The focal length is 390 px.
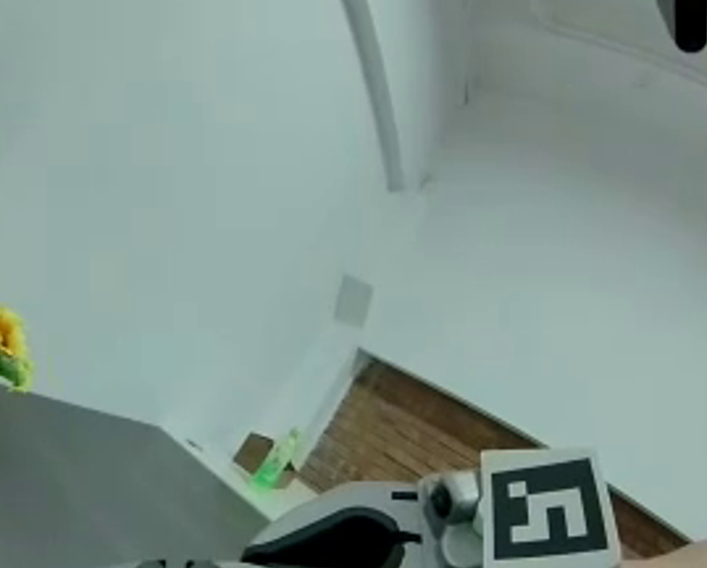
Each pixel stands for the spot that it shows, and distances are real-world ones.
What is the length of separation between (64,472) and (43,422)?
15.5 centimetres

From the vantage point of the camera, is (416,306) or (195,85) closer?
(195,85)

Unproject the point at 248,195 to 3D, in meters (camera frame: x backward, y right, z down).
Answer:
(-1.028, -0.257, -0.234)

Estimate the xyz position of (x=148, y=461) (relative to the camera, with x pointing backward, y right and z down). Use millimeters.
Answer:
(-672, -392, 357)

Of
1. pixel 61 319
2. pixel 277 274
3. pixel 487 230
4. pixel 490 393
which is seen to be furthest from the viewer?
pixel 487 230

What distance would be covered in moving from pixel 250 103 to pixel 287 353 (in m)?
0.959

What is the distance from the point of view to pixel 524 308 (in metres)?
1.855

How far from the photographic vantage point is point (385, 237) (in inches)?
77.93

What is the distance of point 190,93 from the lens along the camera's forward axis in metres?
0.753

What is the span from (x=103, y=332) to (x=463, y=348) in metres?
1.496

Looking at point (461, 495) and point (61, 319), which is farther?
point (61, 319)

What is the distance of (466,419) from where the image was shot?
6.037 ft

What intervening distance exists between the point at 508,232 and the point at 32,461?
2.033 m

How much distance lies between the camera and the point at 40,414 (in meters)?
0.518

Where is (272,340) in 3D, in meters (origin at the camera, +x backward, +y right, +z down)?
(-1.419, -0.282, 0.198)

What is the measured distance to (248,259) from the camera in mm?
1119

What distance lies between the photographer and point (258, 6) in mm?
854

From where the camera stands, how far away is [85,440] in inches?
21.73

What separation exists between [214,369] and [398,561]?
41.17 inches

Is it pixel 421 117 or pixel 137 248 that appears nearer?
pixel 137 248

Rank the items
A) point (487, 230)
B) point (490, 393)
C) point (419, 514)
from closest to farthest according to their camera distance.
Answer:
point (419, 514)
point (490, 393)
point (487, 230)

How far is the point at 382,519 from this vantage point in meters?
0.218

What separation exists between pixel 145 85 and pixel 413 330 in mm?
1489
